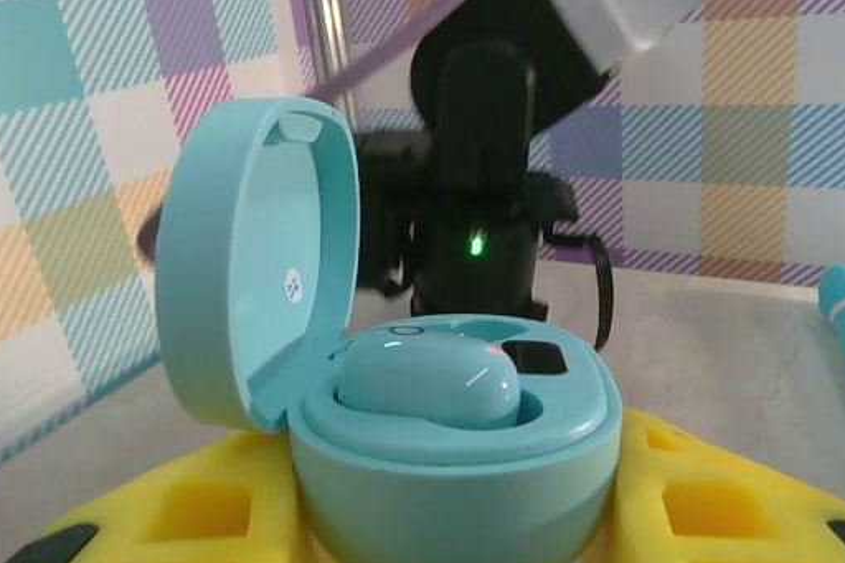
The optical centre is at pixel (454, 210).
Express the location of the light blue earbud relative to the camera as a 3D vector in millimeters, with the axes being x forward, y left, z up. (67, 3, -18)
